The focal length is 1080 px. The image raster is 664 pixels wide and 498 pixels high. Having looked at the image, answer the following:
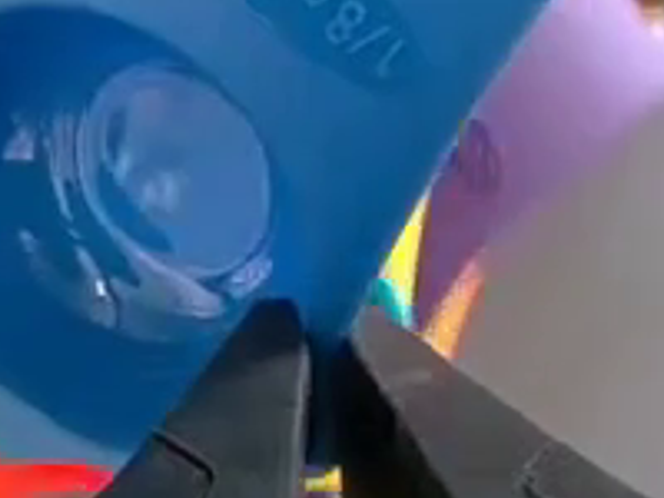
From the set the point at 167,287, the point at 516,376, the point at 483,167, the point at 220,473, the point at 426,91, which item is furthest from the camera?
the point at 516,376

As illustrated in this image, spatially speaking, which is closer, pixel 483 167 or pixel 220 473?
pixel 220 473

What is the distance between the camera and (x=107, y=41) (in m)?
0.111

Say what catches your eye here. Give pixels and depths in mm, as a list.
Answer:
- blue cup (180, 121): 114 mm

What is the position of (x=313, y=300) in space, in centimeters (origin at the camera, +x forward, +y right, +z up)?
(10.1, -0.2, -0.5)

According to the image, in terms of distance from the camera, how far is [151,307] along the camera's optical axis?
0.118 m

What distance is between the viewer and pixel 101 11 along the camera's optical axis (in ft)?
0.325

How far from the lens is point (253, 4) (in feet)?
0.318

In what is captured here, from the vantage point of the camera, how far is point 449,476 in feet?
0.235

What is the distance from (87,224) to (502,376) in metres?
0.100

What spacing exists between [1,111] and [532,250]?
115 mm

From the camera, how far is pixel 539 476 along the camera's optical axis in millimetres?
72

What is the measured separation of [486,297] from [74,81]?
0.106m

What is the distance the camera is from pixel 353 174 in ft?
0.322

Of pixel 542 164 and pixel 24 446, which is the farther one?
pixel 542 164

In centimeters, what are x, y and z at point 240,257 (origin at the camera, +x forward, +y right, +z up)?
(11.4, -1.0, -0.1)

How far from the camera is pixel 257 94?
9.7 cm

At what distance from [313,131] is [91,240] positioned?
0.111 feet
